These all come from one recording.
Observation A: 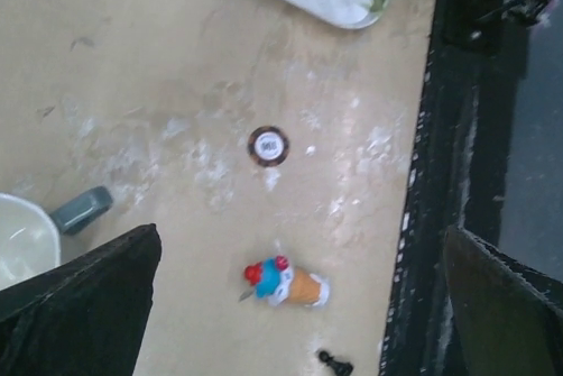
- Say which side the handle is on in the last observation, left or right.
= left
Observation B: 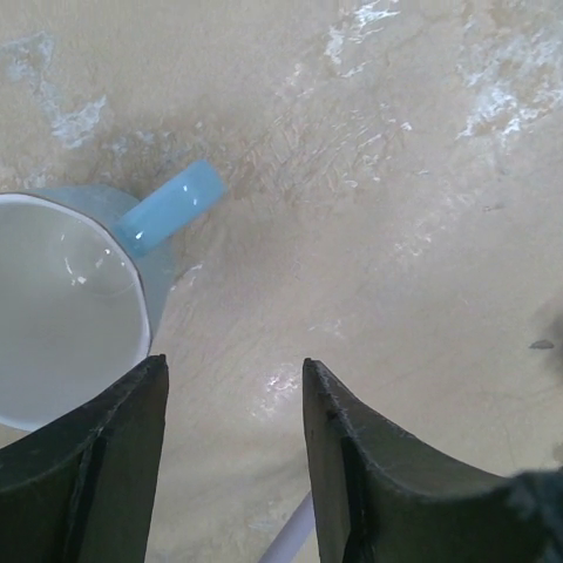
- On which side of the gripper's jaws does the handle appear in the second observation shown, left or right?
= left
